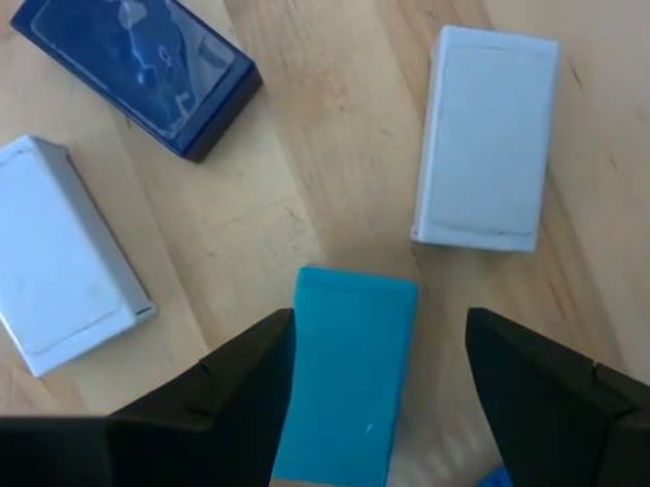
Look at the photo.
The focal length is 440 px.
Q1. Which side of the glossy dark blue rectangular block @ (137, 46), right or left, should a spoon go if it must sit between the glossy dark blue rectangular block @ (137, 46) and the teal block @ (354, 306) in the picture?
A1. right

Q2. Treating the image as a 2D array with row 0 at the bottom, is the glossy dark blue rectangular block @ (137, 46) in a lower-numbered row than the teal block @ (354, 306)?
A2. no

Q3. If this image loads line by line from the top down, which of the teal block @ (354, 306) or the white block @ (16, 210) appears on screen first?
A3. the white block

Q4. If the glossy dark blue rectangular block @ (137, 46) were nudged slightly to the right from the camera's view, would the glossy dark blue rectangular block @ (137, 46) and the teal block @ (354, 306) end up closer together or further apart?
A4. closer together

